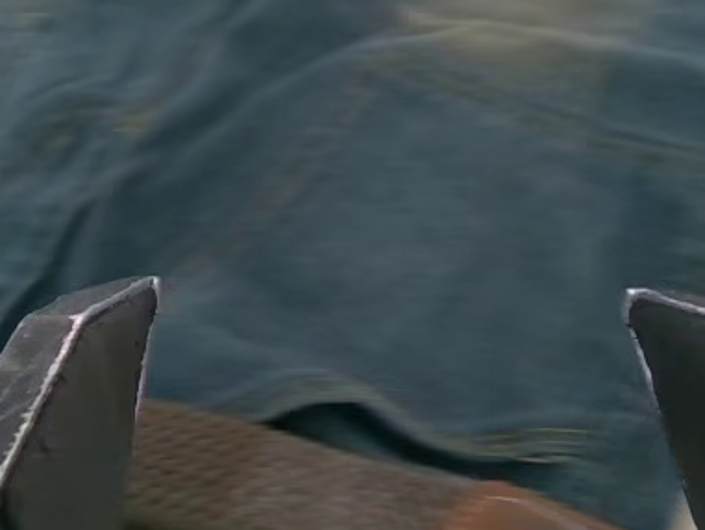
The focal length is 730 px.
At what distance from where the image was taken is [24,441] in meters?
0.063

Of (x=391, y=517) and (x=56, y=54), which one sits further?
(x=56, y=54)

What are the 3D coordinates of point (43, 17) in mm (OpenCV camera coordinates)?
(-148, -118, 337)

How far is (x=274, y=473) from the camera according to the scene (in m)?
0.173

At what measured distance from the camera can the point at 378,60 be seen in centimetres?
30.1

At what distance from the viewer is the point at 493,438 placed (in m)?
0.214

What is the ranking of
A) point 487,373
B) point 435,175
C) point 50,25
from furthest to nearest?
point 50,25 → point 435,175 → point 487,373

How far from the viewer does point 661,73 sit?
0.291 meters

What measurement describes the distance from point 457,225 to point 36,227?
0.151 meters

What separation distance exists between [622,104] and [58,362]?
261 millimetres

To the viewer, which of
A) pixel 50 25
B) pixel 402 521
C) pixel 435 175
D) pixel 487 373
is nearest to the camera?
pixel 402 521

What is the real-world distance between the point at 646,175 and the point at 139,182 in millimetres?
186

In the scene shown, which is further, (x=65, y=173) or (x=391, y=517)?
(x=65, y=173)

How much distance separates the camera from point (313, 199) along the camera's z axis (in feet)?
0.881

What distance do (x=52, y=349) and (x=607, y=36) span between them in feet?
0.997

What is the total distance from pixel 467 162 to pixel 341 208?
0.052m

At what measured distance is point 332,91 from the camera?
0.291 metres

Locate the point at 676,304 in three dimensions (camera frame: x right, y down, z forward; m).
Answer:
(0.041, 0.005, 0.093)

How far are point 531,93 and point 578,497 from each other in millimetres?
159

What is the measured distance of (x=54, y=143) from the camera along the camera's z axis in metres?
0.280

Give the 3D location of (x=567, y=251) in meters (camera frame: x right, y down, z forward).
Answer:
(0.074, -0.005, 0.252)

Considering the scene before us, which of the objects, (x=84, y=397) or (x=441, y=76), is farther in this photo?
(x=441, y=76)

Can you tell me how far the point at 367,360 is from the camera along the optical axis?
23.1cm
